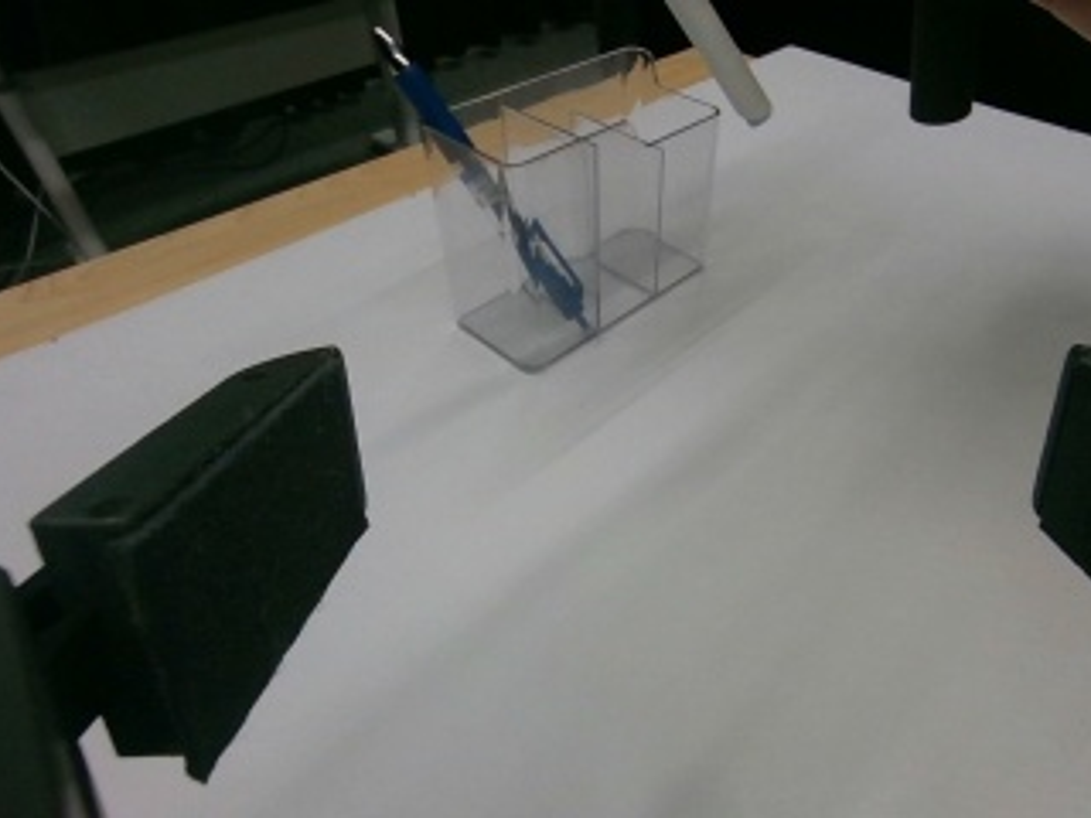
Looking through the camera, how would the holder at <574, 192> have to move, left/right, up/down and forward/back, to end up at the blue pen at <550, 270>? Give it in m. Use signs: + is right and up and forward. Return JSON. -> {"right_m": -0.012, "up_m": -0.029, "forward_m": 0.016}
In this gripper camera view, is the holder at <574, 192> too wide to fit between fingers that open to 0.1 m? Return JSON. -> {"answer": true}
